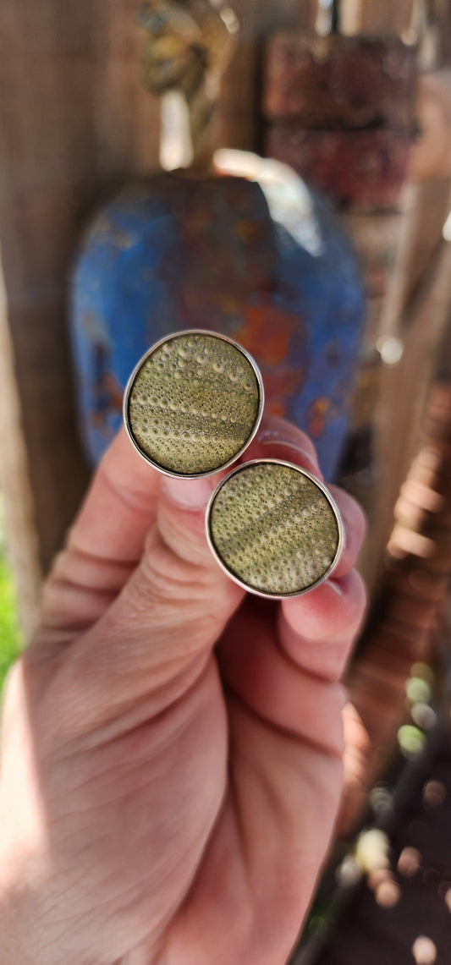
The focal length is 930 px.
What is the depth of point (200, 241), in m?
0.199
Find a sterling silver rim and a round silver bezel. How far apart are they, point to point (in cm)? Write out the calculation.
Sterling silver rim: pixel (138, 370), depth ≈ 14.1 cm
Round silver bezel: pixel (329, 501), depth ≈ 14.4 cm
Difference in the image plane ≈ 3.6 cm
Depth difference = 14.4 - 14.1 = 0.3 cm
Distance = √(difference in the image plane² + depth difference²) = √(3.6² + 0.3²) = 3.6 cm
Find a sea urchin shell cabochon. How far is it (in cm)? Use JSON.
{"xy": [193, 403], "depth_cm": 14.3}
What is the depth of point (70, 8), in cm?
20.9
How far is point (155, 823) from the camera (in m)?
0.156
